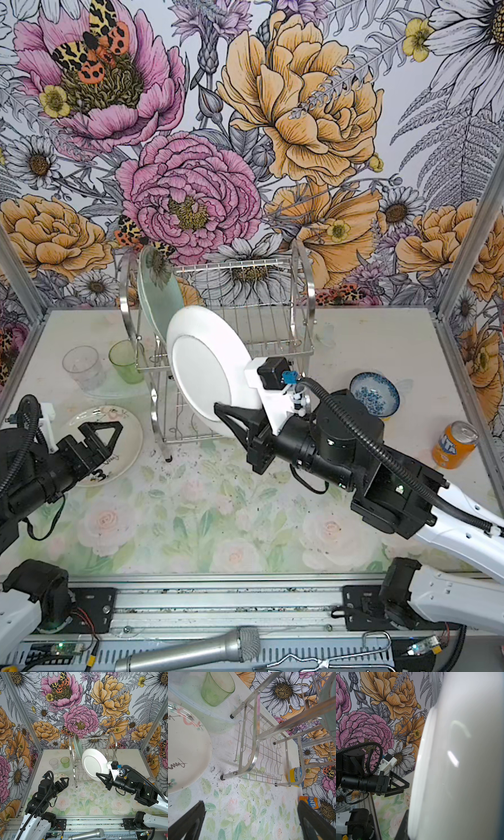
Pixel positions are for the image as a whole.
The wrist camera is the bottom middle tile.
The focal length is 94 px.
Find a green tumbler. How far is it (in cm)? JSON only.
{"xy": [216, 687], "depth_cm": 25.4}
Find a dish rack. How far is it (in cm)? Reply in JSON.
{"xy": [256, 737], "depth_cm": 21.7}
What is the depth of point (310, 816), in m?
0.076
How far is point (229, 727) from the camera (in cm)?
36.3
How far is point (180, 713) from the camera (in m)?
0.241
